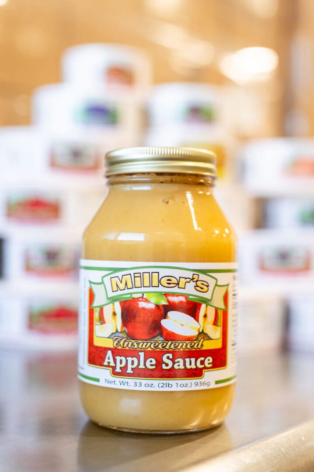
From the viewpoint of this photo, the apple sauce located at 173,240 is 532 millimetres away.
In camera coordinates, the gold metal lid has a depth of 546 millimetres.
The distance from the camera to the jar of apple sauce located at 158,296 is 528 millimetres.
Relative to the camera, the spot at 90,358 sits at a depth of 552 millimetres.
